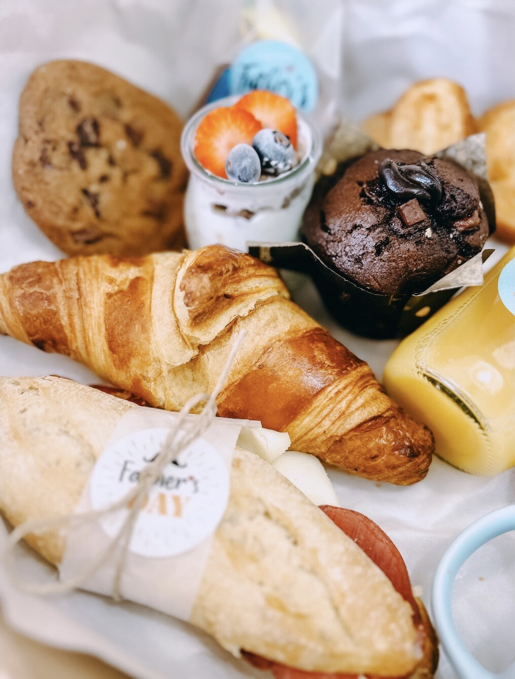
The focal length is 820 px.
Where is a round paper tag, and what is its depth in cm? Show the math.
Location: (168, 496)
Opposite edges: (92, 473), (224, 510)
Span in the image = sqrt((224 - 92)^2 + (510 - 473)^2) = 137 px
Actual span ≈ 4.5 cm
Distance from the camera = focal length * actual span / span in the image = 820 * 4.5 / 137 = 26.9 cm
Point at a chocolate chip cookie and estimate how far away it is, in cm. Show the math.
Location: (98, 162)
Opposite edges: (41, 66), (151, 250)
Span in the image = sqrt((151 - 41)^2 + (250 - 66)^2) = 214 px
Actual span ≈ 9.7 cm
Distance from the camera = focal length * actual span / span in the image = 820 * 9.7 / 214 = 37.2 cm
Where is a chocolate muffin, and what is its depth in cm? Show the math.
Location: (396, 221)
Opposite edges: (303, 227), (485, 214)
Span in the image = sqrt((485 - 303)^2 + (227 - 214)^2) = 182 px
Actual span ≈ 7.2 cm
Distance from the camera = focal length * actual span / span in the image = 820 * 7.2 / 182 = 32.4 cm
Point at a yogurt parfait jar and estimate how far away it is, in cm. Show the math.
Location: (247, 200)
Opposite edges: (184, 213), (313, 172)
Span in the image = sqrt((313 - 184)^2 + (213 - 172)^2) = 135 px
Actual span ≈ 5.8 cm
Distance from the camera = focal length * actual span / span in the image = 820 * 5.8 / 135 = 35.2 cm
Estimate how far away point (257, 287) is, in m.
0.322
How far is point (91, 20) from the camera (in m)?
0.378
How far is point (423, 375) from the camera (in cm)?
31.8
